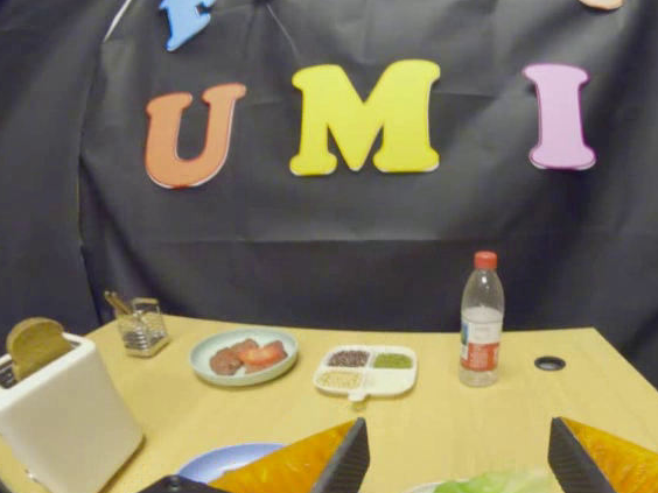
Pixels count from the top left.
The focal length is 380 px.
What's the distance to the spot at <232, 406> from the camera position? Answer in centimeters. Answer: 51.2 centimeters
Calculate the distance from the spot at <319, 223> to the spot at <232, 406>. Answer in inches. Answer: 20.4 inches
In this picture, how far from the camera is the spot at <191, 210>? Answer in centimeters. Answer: 96.2 centimeters
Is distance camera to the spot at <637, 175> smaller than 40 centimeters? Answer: No
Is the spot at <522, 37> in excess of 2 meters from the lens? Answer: No
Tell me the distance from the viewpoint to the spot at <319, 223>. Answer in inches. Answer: 35.0 inches
